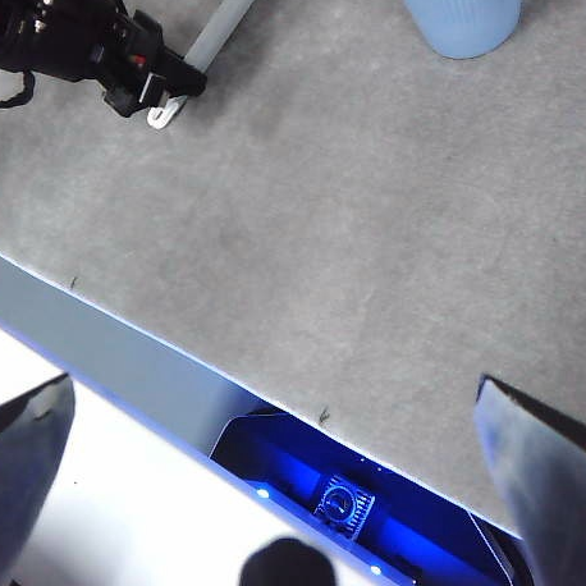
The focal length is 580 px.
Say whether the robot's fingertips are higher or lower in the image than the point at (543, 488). higher
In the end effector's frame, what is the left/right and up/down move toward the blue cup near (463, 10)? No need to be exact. right by 0.09 meters, up by 0.09 meters
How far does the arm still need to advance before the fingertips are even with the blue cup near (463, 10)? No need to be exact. 0.21 meters
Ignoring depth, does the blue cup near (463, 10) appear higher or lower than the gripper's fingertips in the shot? higher
